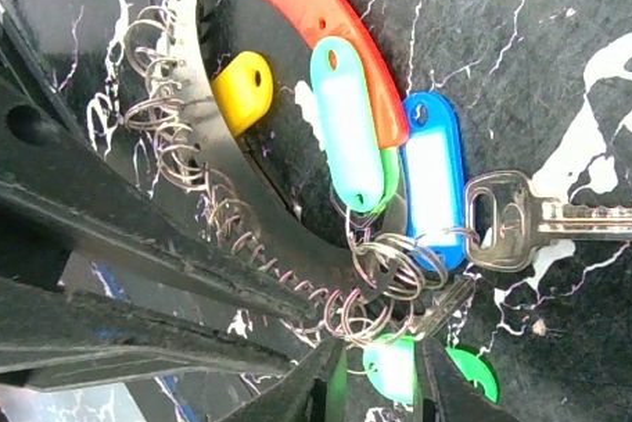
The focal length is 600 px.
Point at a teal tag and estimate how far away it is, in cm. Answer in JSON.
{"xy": [338, 71], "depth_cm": 16.6}
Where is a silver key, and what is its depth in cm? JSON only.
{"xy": [534, 220], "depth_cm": 14.6}
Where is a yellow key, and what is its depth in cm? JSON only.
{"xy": [244, 85], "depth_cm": 20.8}
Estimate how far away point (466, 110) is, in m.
0.155
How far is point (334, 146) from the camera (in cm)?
17.4
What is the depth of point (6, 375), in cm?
16.2
